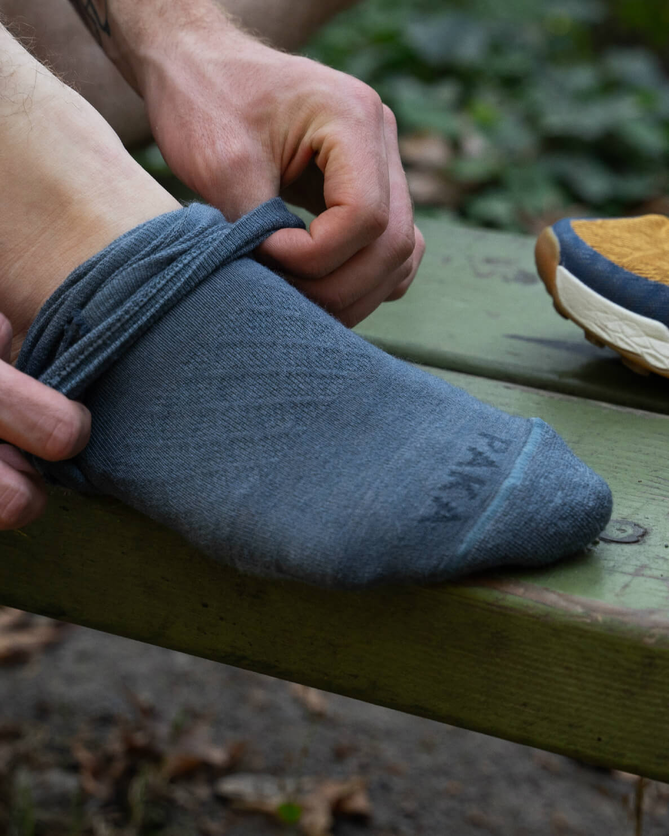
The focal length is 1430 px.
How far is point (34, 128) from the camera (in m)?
0.547
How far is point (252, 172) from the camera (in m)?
0.600
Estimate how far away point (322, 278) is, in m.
0.588
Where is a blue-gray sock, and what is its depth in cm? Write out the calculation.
Position in the image: (289, 421)
Edges: (43, 308), (574, 551)
Size in pixels = √((574 − 43)² + (551 − 308)²) = 584 px
Physical size ≈ 21.0 cm
Distance from the camera = focal length × physical size / size in pixels = 1430 × 21.0 / 584 = 51.4 cm
